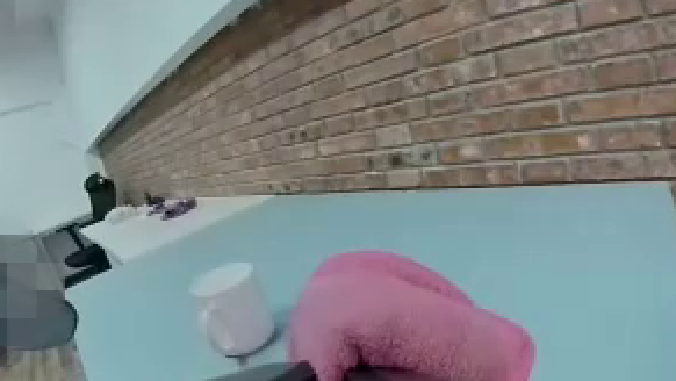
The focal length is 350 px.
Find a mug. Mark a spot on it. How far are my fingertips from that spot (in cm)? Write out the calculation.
Where the fingertips would meet: pixel (312, 358), depth ≈ 10.7 cm
Mug: pixel (233, 310), depth ≈ 38.3 cm
Ahead = object depth - fingertip depth = 38.3 - 10.7 = 27.6 cm
Right of the fingertips ≈ -10.8 cm
Down from the fingertips ≈ 8.1 cm
Total distance = √(ahead² + right² + down²) = √(27.6² + (-10.8)² + 8.1²) = 30.7 cm
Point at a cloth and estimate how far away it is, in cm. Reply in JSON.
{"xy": [398, 317], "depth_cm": 9.8}
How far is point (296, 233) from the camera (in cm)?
81.6
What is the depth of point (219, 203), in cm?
153.1
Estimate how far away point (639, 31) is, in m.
0.46
